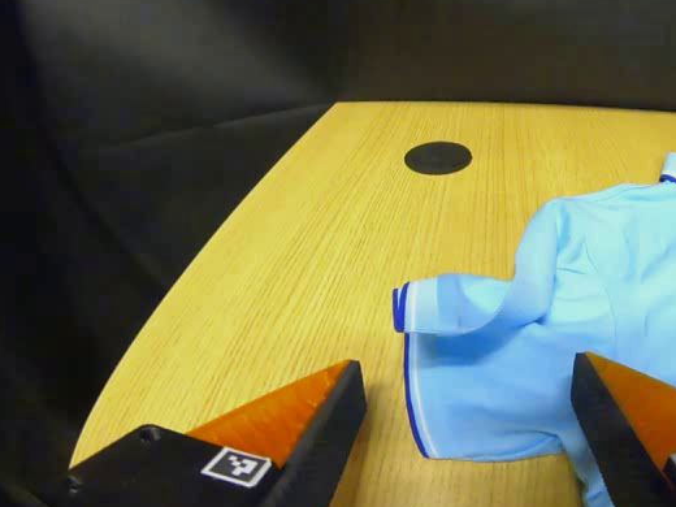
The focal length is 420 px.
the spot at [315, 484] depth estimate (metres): 0.099
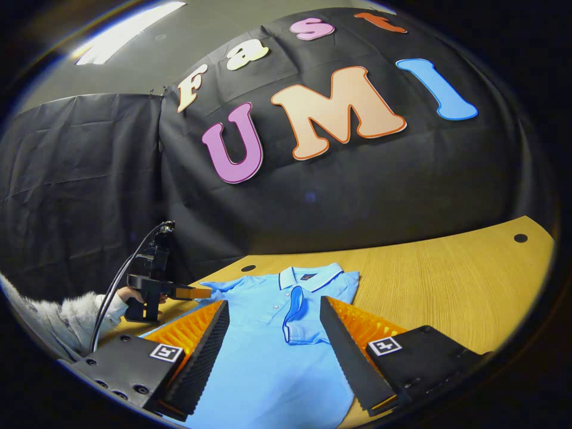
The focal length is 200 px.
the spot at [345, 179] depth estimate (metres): 0.537
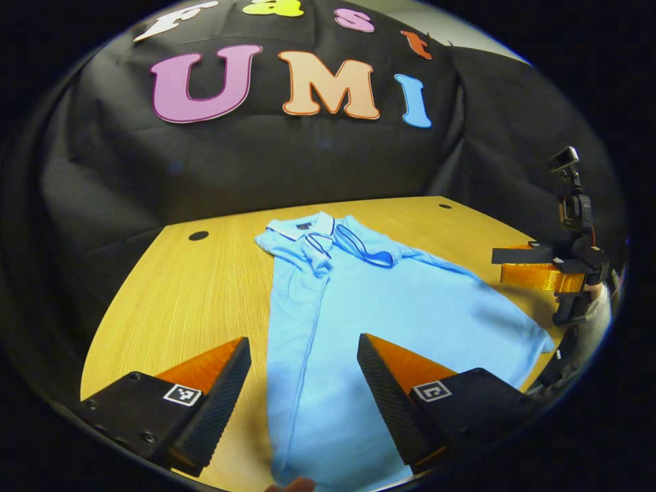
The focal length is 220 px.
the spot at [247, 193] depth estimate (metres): 0.593
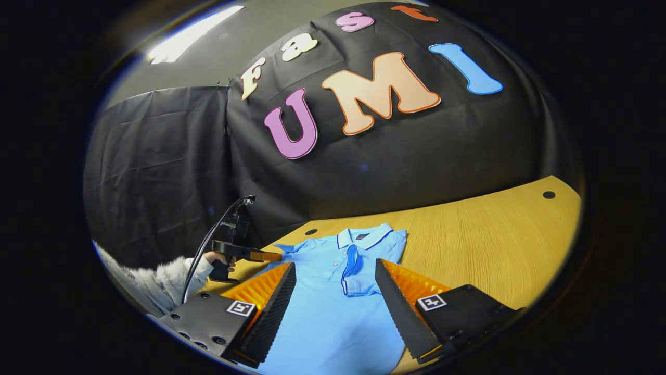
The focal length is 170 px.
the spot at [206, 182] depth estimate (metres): 0.731
